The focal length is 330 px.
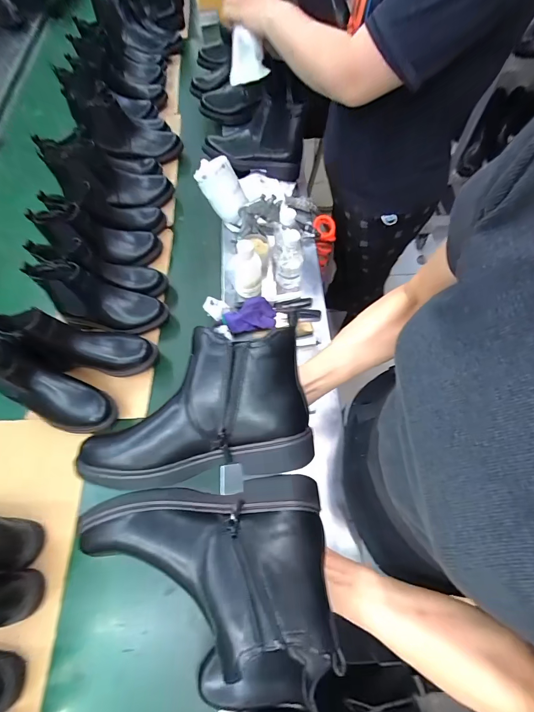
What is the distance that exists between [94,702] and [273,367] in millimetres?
615

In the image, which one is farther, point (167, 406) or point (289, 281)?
point (289, 281)

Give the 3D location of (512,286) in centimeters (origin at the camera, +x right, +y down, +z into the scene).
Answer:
(14.3, -4.0, 18.9)

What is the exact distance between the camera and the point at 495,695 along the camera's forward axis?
24.4 centimetres

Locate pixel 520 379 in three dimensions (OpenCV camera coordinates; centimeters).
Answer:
(14.7, 1.4, 18.5)

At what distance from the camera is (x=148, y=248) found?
2.779ft

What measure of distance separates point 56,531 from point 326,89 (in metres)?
0.979

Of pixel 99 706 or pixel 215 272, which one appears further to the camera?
pixel 215 272

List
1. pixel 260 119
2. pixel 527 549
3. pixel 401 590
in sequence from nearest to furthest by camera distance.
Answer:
1. pixel 527 549
2. pixel 401 590
3. pixel 260 119

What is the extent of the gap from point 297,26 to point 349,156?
9.70 inches

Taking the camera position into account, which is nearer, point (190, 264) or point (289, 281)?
point (289, 281)

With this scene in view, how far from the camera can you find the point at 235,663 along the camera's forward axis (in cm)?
25.4

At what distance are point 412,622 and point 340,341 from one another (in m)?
0.305

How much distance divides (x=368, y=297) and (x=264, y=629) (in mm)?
1026

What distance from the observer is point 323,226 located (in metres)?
0.864

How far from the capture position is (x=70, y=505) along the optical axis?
1.986 feet

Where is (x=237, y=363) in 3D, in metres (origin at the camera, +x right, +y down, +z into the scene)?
(-0.030, 0.009, 0.337)

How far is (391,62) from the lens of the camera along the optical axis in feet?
1.731

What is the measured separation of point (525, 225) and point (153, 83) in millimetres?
1411

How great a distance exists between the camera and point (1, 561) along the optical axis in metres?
0.489

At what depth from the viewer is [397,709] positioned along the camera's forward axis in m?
0.321

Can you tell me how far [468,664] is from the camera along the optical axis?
0.259 m

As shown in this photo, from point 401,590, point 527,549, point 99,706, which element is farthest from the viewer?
point 99,706
